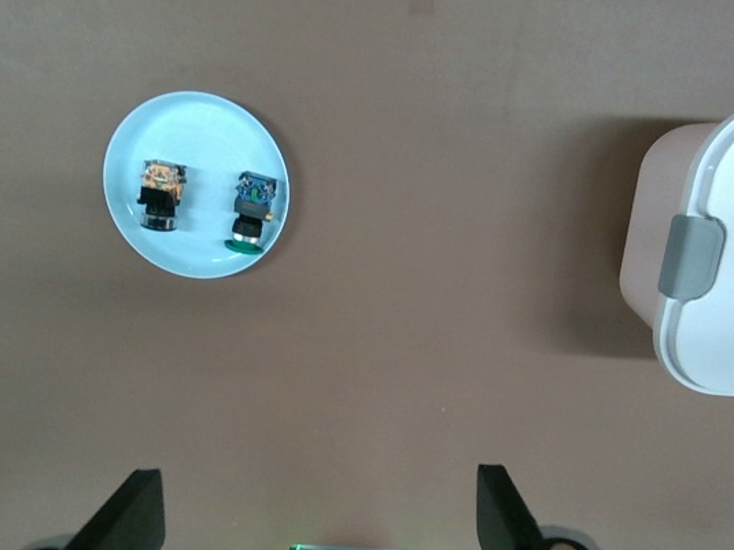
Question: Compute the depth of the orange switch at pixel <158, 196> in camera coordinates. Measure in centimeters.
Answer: Estimated at 51.0 cm.

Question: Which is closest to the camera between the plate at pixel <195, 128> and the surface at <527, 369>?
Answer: Closer: the plate at pixel <195, 128>

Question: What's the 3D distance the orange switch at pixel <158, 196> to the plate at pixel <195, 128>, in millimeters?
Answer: Estimated: 77 mm.

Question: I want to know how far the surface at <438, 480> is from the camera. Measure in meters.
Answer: Estimated at 0.643 m.

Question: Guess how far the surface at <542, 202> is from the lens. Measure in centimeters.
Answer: Around 54.3 cm.

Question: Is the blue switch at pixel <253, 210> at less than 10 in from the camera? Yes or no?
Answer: no

